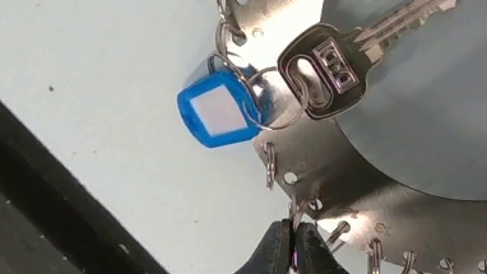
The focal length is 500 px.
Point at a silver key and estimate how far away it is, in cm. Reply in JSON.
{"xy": [327, 60], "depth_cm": 14.1}
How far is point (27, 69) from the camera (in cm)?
19.7
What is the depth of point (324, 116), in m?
0.147
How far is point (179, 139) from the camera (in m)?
0.189
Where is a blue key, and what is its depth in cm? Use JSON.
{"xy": [217, 106], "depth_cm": 16.2}
